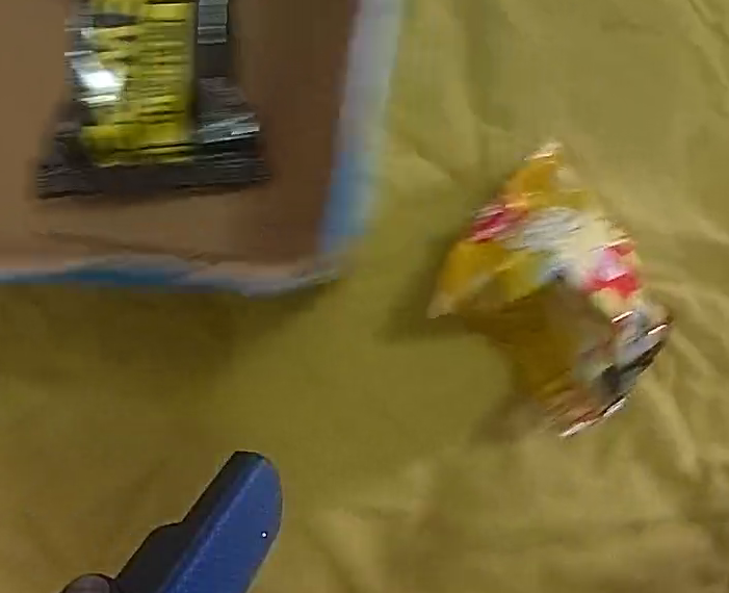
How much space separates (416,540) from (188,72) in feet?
0.553

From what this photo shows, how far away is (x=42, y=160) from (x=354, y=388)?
130 mm

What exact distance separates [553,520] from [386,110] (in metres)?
0.154

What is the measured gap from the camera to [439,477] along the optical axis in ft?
0.687

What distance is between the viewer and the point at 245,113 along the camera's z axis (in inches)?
7.49

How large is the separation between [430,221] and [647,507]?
13.1 cm

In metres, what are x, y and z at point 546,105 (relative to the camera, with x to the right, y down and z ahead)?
(0.062, -0.067, 0.210)

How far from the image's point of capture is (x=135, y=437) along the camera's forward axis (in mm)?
211

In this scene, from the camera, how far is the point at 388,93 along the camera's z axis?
0.211 m

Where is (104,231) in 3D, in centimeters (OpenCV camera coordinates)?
(-9.0, -2.1, 20.4)

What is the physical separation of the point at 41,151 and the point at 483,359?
17.4 centimetres

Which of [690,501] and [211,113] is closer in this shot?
[211,113]

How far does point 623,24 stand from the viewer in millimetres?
208

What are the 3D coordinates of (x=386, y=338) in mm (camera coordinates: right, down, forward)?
(7, 14, 210)

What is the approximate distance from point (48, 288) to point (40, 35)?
0.093 metres

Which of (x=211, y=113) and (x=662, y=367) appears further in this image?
(x=662, y=367)

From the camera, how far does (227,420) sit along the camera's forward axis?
0.210m

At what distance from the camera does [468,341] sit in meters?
0.209

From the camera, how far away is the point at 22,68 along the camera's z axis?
8.09 inches

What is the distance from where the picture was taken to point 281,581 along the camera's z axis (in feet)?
0.686
